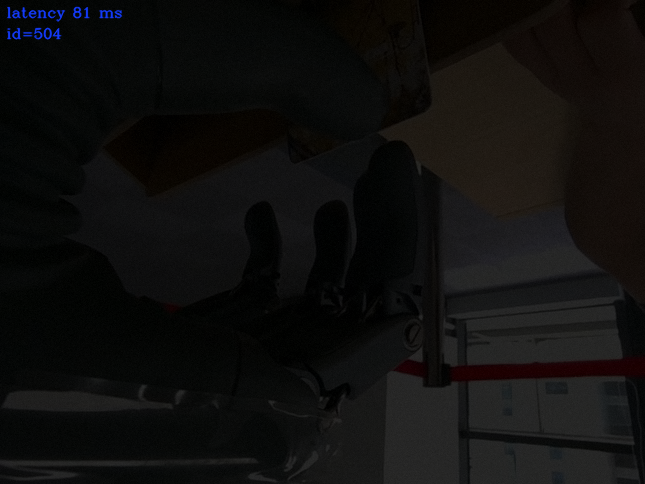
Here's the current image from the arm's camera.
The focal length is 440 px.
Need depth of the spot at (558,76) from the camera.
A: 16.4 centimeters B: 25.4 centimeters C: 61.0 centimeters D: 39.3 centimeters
B
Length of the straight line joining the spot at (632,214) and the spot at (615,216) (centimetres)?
1.6 centimeters
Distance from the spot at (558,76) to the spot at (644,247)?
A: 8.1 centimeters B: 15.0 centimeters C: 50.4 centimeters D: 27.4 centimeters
D
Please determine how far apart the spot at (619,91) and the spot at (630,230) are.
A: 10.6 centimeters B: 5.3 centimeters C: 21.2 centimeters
C
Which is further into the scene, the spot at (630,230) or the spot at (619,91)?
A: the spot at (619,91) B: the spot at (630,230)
B
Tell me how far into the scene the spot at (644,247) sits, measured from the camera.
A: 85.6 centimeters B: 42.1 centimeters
B
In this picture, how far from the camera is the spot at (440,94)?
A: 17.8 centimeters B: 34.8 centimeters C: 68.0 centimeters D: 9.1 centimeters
B
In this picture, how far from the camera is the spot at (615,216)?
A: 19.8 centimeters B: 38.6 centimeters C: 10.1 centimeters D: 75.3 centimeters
B
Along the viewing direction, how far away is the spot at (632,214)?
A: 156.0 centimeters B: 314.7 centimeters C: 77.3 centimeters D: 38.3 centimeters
D
